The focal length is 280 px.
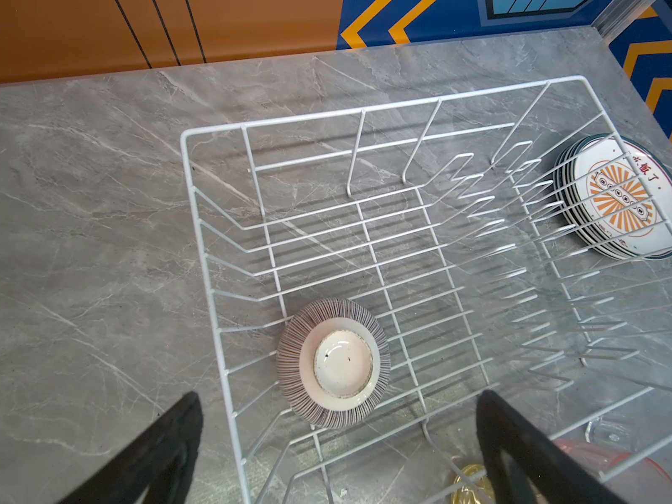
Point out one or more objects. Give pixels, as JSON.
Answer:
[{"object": "rack", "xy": [383, 114]}]

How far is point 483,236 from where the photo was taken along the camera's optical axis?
14.92 inches

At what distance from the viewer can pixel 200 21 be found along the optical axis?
363 millimetres

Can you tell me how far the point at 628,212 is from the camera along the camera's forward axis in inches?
15.39

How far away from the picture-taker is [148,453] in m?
0.069

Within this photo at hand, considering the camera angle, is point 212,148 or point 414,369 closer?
point 414,369

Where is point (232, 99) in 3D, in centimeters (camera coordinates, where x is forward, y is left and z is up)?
(37.8, 13.8, 19.2)

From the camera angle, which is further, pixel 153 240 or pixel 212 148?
pixel 212 148

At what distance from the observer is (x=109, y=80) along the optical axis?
35.9cm

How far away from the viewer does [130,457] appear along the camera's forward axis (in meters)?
0.068

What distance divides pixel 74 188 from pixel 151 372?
211 mm

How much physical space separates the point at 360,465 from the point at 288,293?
0.179 metres

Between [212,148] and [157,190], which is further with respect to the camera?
[212,148]

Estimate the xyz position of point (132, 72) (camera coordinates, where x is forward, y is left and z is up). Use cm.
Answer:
(36.8, 26.5, 21.9)

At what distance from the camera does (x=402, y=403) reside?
30.7 centimetres

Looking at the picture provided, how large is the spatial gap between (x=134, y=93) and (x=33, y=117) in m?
0.109

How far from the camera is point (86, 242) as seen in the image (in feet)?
0.998

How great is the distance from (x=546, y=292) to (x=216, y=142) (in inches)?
18.31
